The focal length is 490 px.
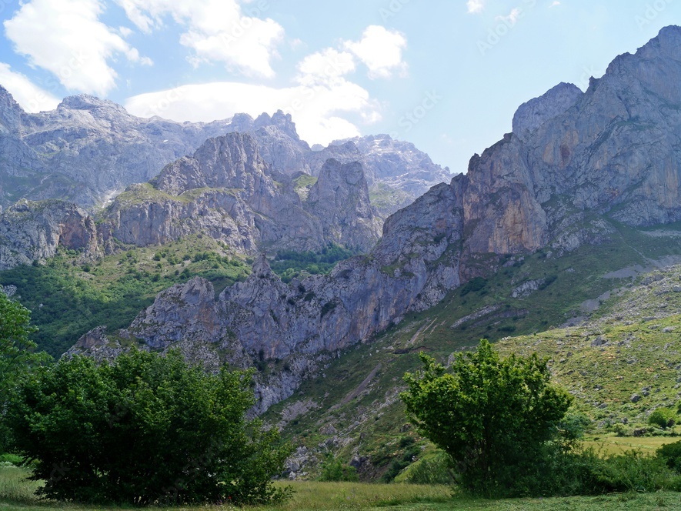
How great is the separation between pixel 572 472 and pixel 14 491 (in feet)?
101

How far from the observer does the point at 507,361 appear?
31.4 metres

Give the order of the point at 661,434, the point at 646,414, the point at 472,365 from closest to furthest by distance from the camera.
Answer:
the point at 472,365
the point at 661,434
the point at 646,414

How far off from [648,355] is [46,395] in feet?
278

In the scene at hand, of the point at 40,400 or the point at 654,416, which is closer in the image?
the point at 40,400

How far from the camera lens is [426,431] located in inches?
1192

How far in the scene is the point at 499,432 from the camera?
93.8 ft

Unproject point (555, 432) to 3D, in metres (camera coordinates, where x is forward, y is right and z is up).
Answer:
(30.54, 13.51, -11.07)

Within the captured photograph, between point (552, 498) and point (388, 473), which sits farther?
point (388, 473)

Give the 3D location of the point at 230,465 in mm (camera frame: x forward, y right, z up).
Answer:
(28577, -6412, -12282)

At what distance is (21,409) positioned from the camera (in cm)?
2641

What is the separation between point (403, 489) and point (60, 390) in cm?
2222

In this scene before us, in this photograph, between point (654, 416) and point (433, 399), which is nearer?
point (433, 399)

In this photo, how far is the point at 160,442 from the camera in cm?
2665

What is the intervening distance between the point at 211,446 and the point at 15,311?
14278 mm

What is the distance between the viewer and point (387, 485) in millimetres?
36940

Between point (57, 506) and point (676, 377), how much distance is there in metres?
76.8

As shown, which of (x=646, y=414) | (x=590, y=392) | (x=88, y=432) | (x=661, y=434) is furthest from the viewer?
(x=590, y=392)

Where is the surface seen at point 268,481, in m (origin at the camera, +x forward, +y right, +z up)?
(29.91, -4.36, -13.80)

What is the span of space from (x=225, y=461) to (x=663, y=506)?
22.8m

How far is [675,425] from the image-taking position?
5267 centimetres

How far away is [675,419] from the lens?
54.4 metres

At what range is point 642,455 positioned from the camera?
116 feet
